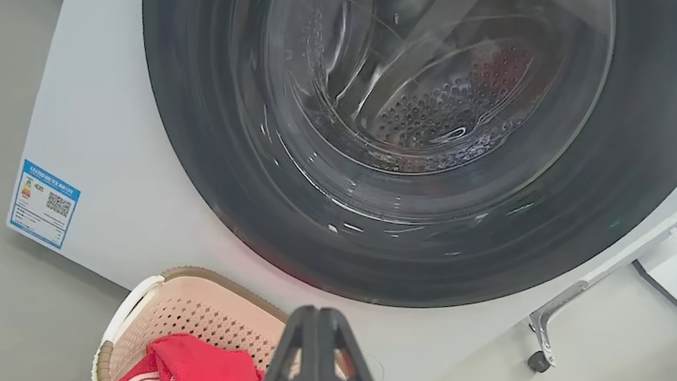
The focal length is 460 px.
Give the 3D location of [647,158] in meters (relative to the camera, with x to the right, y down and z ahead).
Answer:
(0.245, -0.024, 0.379)

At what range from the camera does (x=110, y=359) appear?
1.196 ft

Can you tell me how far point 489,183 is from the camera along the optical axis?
466mm

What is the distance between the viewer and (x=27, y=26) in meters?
0.86

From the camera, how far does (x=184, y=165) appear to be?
42.3 centimetres

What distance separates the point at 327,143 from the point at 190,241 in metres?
0.19

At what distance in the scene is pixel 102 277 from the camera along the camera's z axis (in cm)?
56.5

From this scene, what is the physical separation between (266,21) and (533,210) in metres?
0.29

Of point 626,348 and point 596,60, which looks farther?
point 626,348

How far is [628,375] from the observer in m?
1.59

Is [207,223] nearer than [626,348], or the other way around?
[207,223]

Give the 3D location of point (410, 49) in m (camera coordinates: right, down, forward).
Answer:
(0.064, -0.125, 0.431)

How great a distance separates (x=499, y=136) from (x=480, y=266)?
0.409ft

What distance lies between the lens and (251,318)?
526 mm

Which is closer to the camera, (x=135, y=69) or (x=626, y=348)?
(x=135, y=69)

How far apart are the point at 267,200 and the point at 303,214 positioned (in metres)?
0.04

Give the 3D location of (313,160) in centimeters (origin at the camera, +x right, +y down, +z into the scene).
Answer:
(-2.5, -2.8, 46.7)

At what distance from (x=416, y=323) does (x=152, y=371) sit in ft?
1.00

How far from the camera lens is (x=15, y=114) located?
682 millimetres

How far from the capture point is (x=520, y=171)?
1.485ft

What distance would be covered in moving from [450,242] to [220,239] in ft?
0.80
